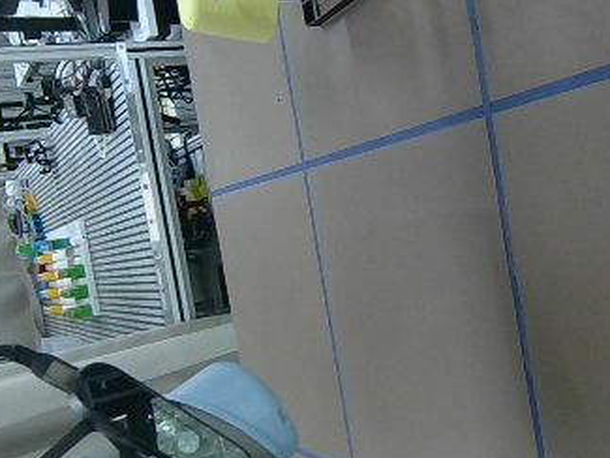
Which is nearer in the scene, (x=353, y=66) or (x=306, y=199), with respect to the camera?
(x=353, y=66)

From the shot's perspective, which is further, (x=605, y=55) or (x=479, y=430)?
(x=479, y=430)

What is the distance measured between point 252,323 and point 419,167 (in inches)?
24.49

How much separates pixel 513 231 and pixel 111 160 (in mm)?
1742

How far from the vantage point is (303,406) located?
1245 mm

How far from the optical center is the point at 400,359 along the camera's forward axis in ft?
3.103

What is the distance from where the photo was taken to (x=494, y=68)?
2.323ft

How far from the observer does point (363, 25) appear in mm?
901

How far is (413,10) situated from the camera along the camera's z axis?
80.9 cm

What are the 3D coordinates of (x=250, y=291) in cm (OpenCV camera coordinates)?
(-8.5, 9.9, 137.8)

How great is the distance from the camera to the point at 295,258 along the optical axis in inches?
46.48

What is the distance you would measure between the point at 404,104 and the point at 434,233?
131 millimetres

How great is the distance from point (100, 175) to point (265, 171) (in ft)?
4.314

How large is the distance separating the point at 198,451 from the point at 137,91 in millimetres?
1734

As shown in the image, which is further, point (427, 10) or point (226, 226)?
point (226, 226)

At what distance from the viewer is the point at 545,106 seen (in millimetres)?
658

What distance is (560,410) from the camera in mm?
698

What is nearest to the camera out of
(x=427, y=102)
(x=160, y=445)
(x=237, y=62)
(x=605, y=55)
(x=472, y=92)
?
(x=160, y=445)

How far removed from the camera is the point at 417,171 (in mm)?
848

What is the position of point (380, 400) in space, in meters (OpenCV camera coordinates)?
(0.088, 0.202, 1.009)

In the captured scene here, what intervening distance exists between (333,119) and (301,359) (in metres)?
0.381

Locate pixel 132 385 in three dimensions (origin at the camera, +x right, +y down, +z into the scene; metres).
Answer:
(-0.078, 0.072, 0.402)

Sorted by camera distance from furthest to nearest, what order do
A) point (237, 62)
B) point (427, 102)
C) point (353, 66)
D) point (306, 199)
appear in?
point (237, 62)
point (306, 199)
point (353, 66)
point (427, 102)
